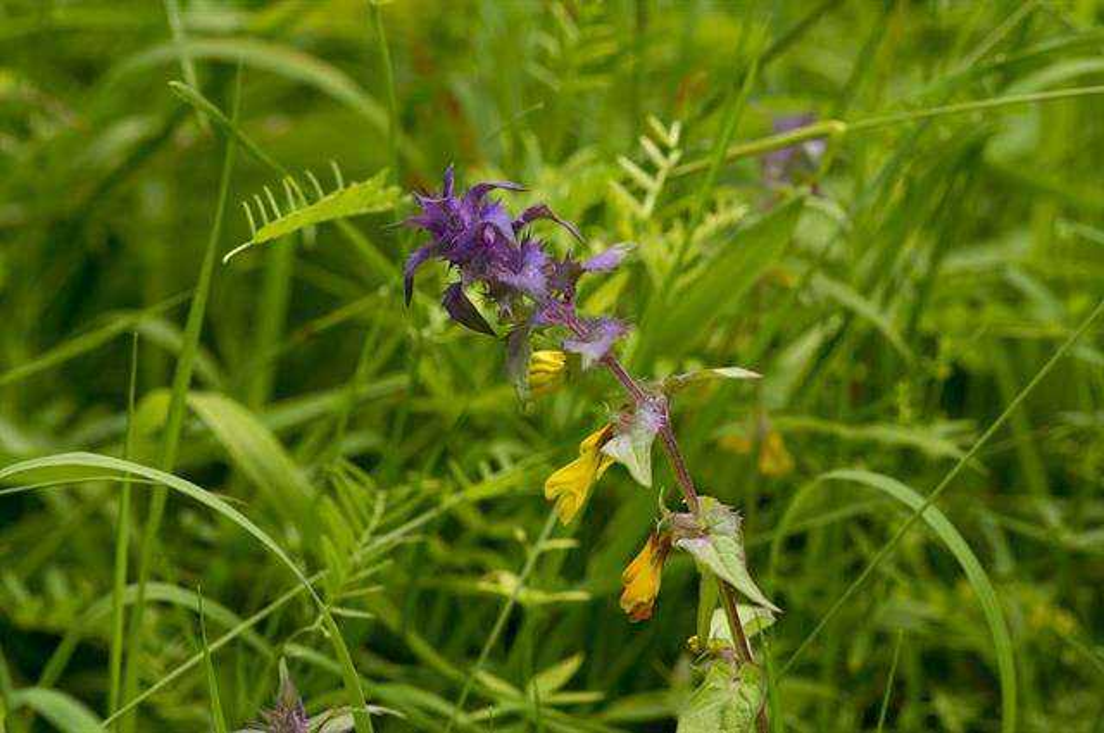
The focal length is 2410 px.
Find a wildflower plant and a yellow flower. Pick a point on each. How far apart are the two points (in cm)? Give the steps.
Wildflower plant: pixel (627, 437), depth ~ 41.8 cm
Yellow flower: pixel (578, 475), depth ~ 42.7 cm
Difference in the image plane ~ 1.1 cm
Depth difference = 42.7 - 41.8 = 0.9 cm
Distance = sqrt(difference in the image plane**2 + depth difference**2) = sqrt(1.1**2 + 0.9**2) = 1.4 cm
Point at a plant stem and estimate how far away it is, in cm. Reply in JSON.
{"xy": [696, 509], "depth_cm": 42.9}
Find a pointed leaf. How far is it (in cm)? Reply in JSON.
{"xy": [723, 549], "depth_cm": 41.8}
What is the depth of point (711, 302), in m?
0.580
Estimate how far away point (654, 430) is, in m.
0.419
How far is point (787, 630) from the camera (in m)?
0.619
